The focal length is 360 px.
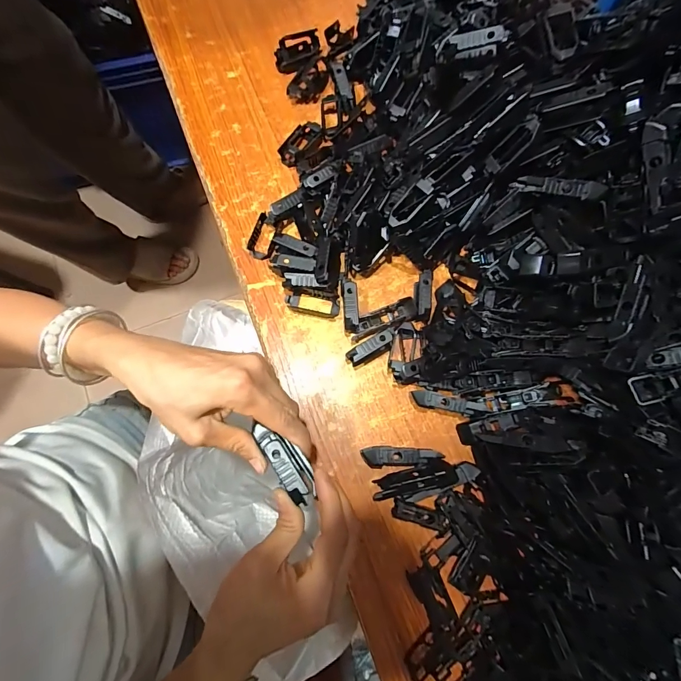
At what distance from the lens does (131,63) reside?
767mm

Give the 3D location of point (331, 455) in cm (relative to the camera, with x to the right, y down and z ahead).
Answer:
(-0.8, 10.1, 31.6)

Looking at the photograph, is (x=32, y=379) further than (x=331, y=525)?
Yes

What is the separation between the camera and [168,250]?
0.95 m

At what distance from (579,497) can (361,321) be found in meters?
0.22

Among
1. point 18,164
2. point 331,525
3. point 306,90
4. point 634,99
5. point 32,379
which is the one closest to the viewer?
point 331,525

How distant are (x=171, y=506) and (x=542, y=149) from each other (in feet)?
1.47

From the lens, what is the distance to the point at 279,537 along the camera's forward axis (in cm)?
23.1

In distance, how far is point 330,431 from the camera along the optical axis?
0.32 m

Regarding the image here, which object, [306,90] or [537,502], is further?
[306,90]

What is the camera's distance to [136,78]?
0.79 meters

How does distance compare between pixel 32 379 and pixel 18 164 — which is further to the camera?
pixel 32 379

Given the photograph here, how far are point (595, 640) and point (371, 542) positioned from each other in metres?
0.15

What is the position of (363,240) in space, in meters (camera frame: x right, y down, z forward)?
(0.020, -0.089, 0.323)

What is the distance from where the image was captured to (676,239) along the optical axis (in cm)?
25.9

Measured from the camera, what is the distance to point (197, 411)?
8.90 inches

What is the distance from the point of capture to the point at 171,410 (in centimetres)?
22.5

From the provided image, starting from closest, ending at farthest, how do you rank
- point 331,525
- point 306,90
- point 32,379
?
1. point 331,525
2. point 306,90
3. point 32,379

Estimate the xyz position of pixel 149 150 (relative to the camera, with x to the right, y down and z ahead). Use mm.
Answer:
(-452, -449, 855)

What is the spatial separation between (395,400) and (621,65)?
31.7 cm

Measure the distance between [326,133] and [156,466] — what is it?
376 mm

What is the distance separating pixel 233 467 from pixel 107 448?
155mm

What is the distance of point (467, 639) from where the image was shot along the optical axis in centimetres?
27.2
